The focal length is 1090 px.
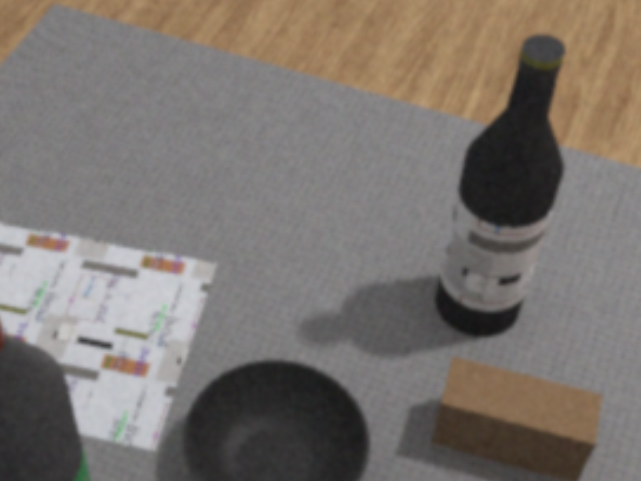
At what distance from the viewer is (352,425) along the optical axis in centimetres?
90.2

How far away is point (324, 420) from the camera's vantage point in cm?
92.1

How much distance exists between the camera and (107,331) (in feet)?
3.236

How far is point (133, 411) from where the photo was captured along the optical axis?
933 millimetres

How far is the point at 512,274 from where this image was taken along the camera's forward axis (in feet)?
3.078

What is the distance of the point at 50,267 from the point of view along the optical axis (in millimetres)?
1031

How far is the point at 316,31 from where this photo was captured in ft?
8.122

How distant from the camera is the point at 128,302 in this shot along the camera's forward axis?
1008mm
